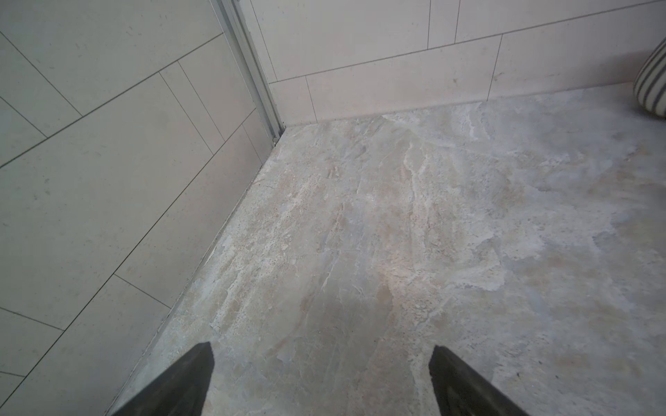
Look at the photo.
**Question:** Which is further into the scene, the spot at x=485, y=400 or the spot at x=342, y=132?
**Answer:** spot at x=342, y=132

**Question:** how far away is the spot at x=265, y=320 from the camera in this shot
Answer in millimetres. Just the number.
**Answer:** 225

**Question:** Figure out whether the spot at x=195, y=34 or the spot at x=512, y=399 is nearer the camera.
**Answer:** spot at x=512, y=399

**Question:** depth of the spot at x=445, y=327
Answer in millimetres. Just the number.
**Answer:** 181

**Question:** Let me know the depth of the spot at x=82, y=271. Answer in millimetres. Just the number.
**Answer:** 230

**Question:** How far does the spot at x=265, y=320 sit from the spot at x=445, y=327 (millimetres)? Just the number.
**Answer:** 159

